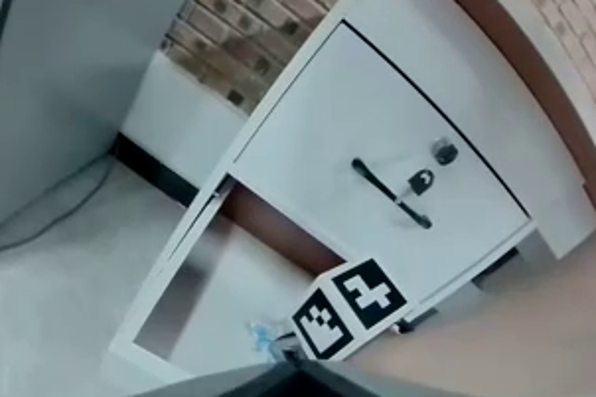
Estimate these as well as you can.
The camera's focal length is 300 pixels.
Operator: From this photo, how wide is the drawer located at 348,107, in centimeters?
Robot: 18.7
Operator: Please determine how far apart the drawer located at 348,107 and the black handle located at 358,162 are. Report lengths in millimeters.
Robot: 54
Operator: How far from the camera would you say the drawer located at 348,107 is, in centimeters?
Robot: 27.0
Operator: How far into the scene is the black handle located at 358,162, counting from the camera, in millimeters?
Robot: 288
